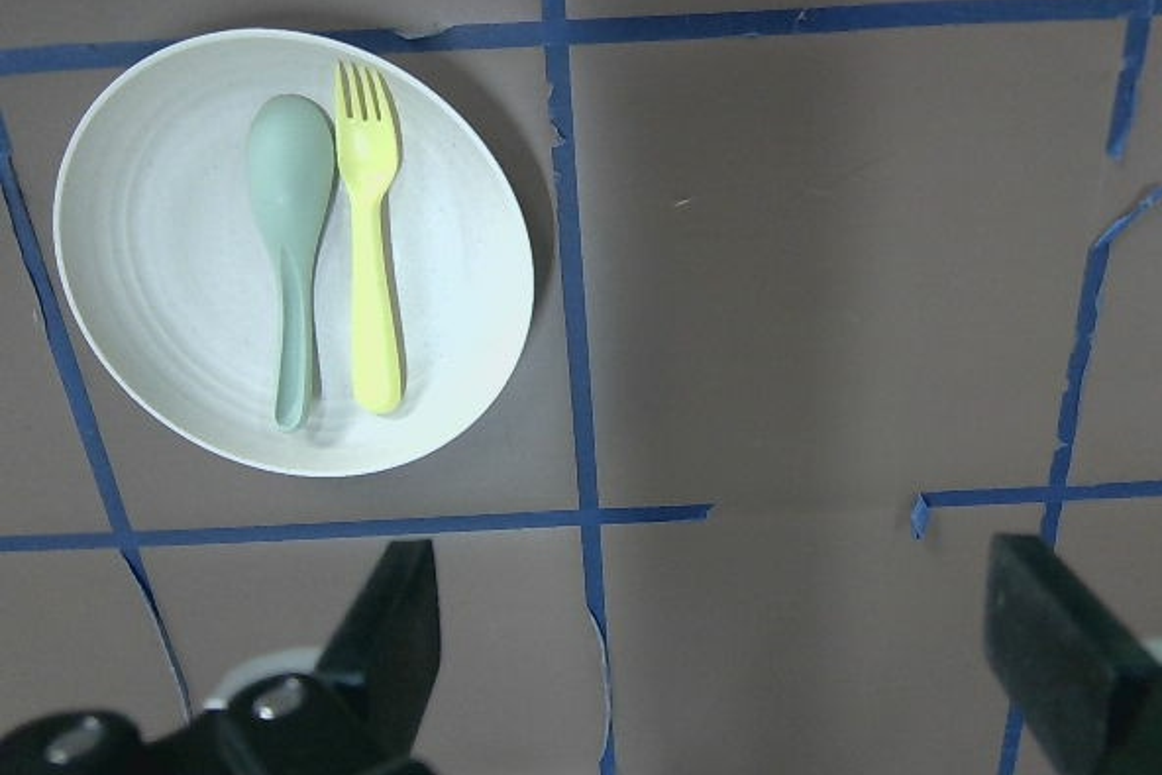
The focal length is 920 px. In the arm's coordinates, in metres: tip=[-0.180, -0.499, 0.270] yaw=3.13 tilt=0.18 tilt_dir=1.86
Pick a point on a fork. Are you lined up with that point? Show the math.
Fork: pixel (368, 155)
Spot straight below the gripper: (649, 204)
Error right in the image ≈ -0.115 m
Error up in the image ≈ 0.027 m
Image right, in the arm's axes = (cos(yaw), sin(yaw)) = (cos(3.13), sin(3.13)) = (-1.000, 0.012)
Image up, in the arm's axes = (-sin(yaw), cos(yaw)) = (-0.012, -1.000)
Move = error right · image right + error up · image up = -0.115 · (-1.000, 0.012) + 0.027 · (-0.012, -1.000) = (0.115, -0.028) m
Target = tip + move = (-0.180, -0.499) + (0.115, -0.028) = (-0.065, -0.527) m
Length of the move = √(0.115² + (-0.028)²) = 0.118 m
Lined up (within 0.02 m)? 0.118 ≥ 0.02, so no
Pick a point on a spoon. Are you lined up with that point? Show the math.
Spoon: pixel (289, 136)
Spot straight below the gripper: (649, 204)
Error right in the image ≈ -0.149 m
Error up in the image ≈ 0.034 m
Image right, in the arm's axes = (cos(yaw), sin(yaw)) = (cos(3.13), sin(3.13)) = (-1.000, 0.012)
Image up, in the arm's axes = (-sin(yaw), cos(yaw)) = (-0.012, -1.000)
Move = error right · image right + error up · image up = -0.149 · (-1.000, 0.012) + 0.034 · (-0.012, -1.000) = (0.149, -0.036) m
Target = tip + move = (-0.180, -0.499) + (0.149, -0.036) = (-0.031, -0.535) m
Length of the move = √(0.149² + (-0.036)²) = 0.153 m
Lined up (within 0.02 m)? 0.153 ≥ 0.02, so no
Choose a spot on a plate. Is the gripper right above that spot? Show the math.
Plate: pixel (163, 267)
Spot straight below the gripper: (649, 204)
Error right in the image ≈ -0.217 m
Error up in the image ≈ -0.024 m
Image right, in the arm's axes = (cos(yaw), sin(yaw)) = (cos(3.13), sin(3.13)) = (-1.000, 0.012)
Image up, in the arm's axes = (-sin(yaw), cos(yaw)) = (-0.012, -1.000)
Move = error right · image right + error up · image up = -0.217 · (-1.000, 0.012) + (-0.024) · (-0.012, -1.000) = (0.217, 0.021) m
Target = tip + move = (-0.180, -0.499) + (0.217, 0.021) = (0.037, -0.478) m
Length of the move = √(0.217² + 0.021²) = 0.218 m
Lined up (within 0.02 m)? 0.218 ≥ 0.02, so no
